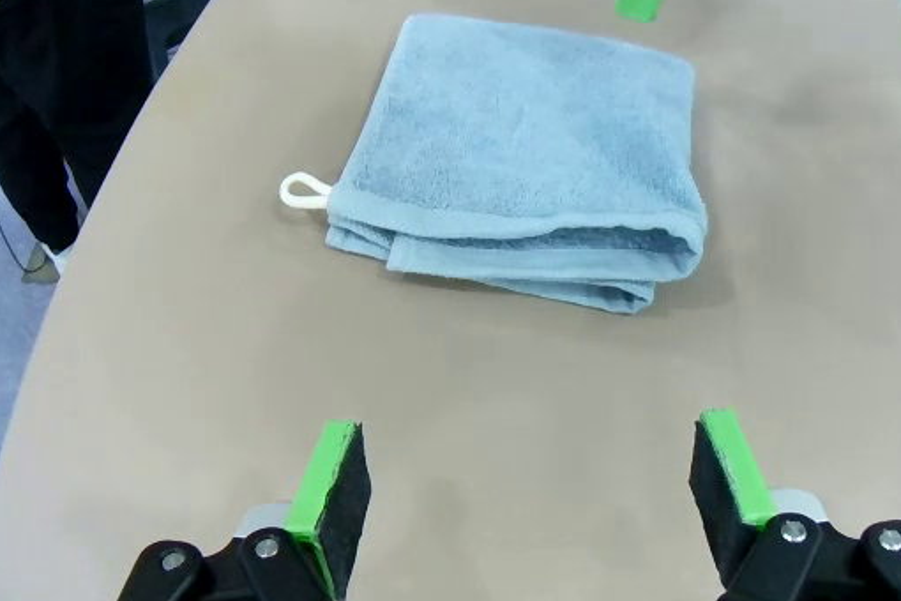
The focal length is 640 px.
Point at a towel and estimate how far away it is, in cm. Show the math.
Position in the image: (520, 161)
Edges: (364, 129), (696, 191)
Apparent size = sqrt((696 - 364)^2 + (191 - 129)^2) = 338 px
Actual size ≈ 19.1 cm
Depth = focal length * actual size / apparent size = 640 * 19.1 / 338 = 36.2 cm
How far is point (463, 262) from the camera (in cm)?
31.5
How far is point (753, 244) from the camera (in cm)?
34.4
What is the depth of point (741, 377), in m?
0.301
